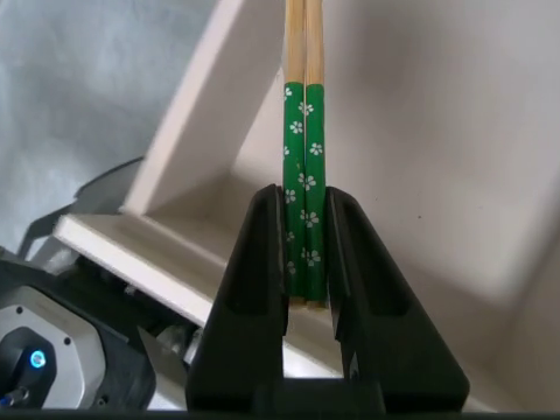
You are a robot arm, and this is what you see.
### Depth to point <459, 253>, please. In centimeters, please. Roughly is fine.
38 cm

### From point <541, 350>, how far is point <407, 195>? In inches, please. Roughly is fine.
7 in

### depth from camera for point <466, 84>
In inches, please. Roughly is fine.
15 in

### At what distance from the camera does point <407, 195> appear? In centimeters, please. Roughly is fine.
39 cm

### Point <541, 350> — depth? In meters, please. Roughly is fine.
0.29 m

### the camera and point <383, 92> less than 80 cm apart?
yes

